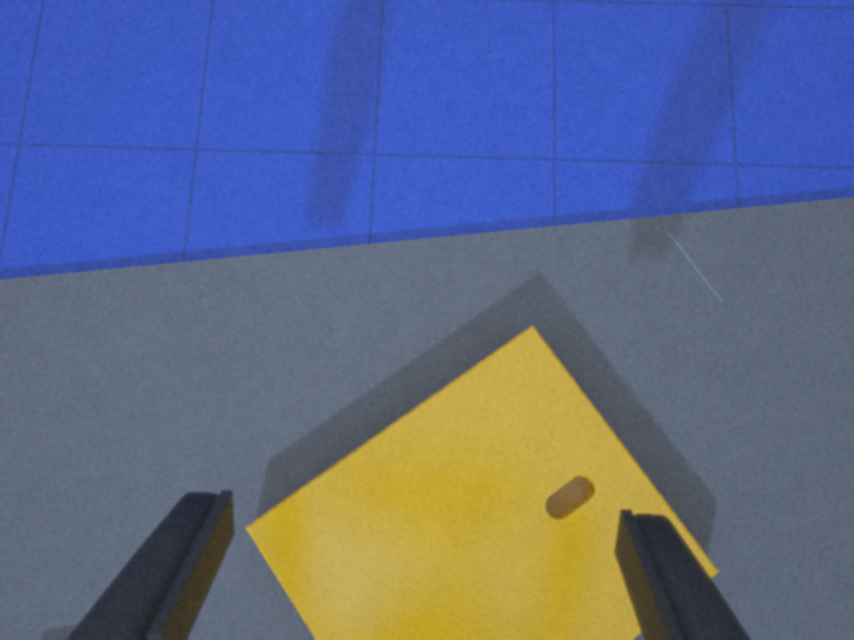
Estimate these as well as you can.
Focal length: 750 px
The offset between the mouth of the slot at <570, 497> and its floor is 0.5 cm.
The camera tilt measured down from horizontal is 77 deg.
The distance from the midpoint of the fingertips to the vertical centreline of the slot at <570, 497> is 2.9 cm.
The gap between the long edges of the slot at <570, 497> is 0.5 cm.
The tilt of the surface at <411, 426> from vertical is 90 deg.
